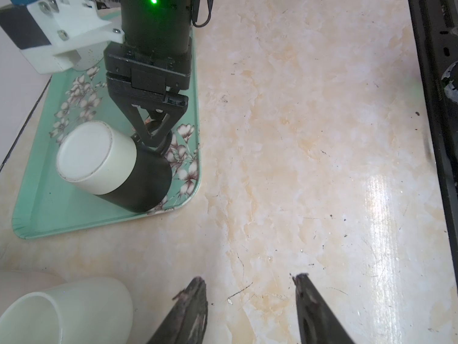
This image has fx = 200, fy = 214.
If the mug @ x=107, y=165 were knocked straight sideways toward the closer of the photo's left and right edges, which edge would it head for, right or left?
left

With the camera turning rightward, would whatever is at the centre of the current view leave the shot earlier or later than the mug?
later

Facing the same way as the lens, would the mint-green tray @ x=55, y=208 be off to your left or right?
left

